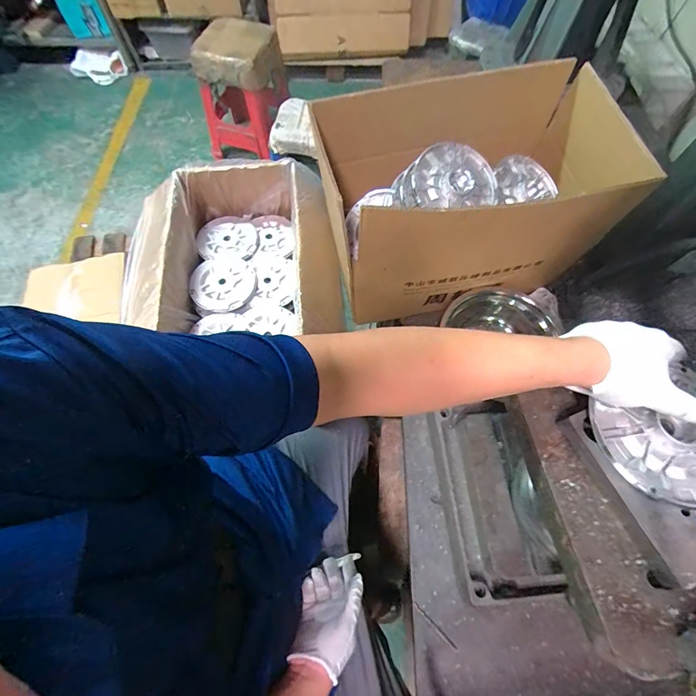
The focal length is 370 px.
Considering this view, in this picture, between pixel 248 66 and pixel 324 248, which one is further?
pixel 248 66

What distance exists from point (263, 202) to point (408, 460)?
2.139ft

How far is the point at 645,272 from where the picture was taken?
2.284 ft

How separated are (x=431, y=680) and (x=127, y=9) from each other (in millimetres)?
2866

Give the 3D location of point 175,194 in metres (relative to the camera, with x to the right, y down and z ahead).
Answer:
(-0.351, -0.312, 0.761)

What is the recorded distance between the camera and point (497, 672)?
0.537 metres

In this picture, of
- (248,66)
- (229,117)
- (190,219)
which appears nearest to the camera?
(190,219)

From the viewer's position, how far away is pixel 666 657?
0.294 m

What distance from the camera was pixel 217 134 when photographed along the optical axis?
1818mm

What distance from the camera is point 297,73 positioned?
197.1 centimetres

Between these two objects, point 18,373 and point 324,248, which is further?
point 324,248

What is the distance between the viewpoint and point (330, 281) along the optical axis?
2.982 feet

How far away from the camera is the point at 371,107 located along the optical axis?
62.9 cm

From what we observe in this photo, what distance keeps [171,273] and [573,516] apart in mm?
733

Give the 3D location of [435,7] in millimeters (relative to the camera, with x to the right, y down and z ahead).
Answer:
(446, -1736, 1904)

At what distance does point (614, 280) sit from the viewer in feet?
2.400

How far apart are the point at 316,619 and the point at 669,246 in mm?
825

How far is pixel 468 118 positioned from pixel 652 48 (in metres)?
1.043

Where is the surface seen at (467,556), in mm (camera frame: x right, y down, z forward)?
(179, 314, 561)

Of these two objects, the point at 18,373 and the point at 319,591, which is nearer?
the point at 18,373

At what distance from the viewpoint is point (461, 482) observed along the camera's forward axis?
609mm

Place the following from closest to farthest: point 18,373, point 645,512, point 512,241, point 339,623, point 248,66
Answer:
1. point 18,373
2. point 645,512
3. point 339,623
4. point 512,241
5. point 248,66

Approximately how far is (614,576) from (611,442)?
0.112 metres
